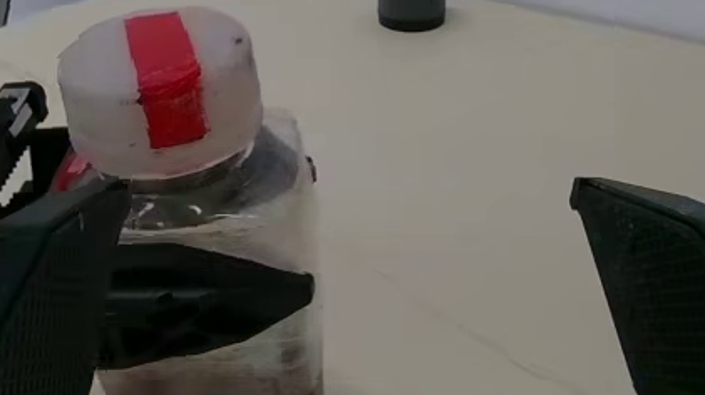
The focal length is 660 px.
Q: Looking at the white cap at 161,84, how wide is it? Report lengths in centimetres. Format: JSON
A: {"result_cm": 4}
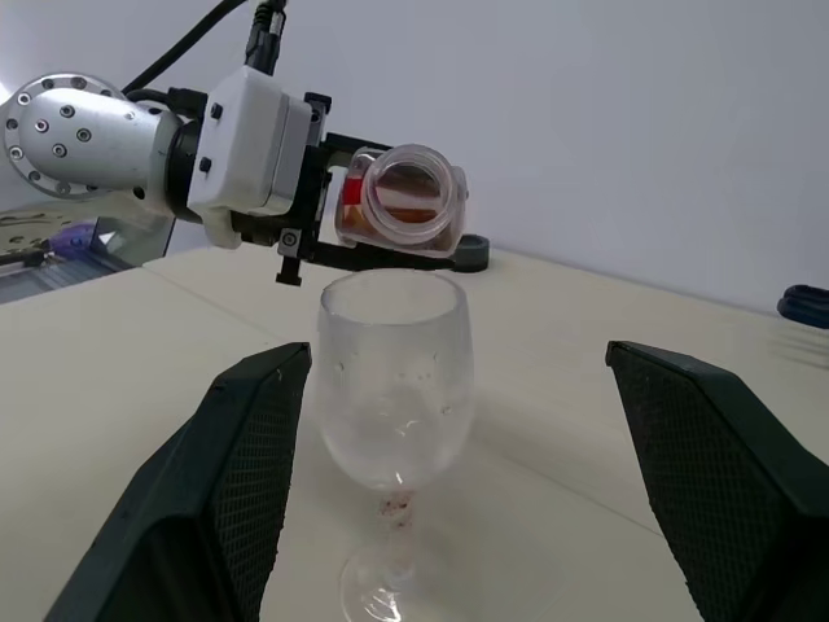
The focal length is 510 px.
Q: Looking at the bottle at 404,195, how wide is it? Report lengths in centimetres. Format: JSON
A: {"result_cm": 5}
